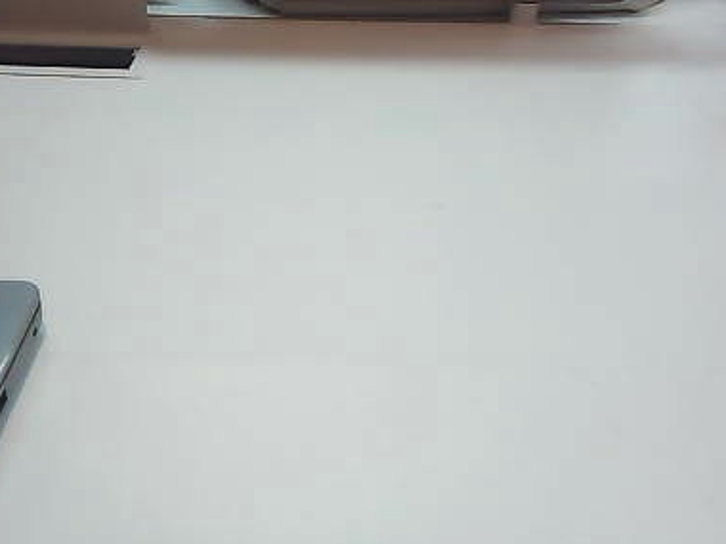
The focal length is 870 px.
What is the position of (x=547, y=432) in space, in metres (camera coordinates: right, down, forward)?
(0.068, 0.060, 0.329)

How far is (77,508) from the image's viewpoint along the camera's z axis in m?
0.281

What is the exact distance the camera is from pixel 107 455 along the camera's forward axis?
11.89 inches

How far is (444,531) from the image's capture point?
285mm

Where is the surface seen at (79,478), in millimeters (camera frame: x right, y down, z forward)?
(-97, 71, 291)

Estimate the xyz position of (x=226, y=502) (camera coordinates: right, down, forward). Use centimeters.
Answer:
(-4.6, 7.7, 28.7)

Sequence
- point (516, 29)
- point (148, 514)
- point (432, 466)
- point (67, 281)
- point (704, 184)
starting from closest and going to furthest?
point (148, 514), point (432, 466), point (67, 281), point (704, 184), point (516, 29)

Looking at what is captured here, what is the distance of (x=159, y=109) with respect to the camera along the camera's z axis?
57.3cm

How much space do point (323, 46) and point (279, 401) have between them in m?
0.432

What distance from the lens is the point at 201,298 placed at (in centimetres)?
38.7

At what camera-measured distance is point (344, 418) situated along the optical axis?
0.327 metres

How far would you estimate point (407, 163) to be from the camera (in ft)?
1.714

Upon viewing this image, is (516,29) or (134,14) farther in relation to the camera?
(516,29)

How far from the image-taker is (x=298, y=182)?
49.2 cm

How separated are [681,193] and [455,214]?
0.444 feet

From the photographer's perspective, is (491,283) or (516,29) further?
(516,29)

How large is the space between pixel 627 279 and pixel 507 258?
5.6 centimetres

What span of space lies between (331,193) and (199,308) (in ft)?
0.427

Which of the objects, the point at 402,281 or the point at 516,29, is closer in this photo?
the point at 402,281

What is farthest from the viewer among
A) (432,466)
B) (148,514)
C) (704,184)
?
(704,184)

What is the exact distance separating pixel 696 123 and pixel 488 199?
0.198 meters

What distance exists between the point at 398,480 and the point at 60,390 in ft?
0.441

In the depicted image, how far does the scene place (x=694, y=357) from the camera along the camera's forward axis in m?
0.375
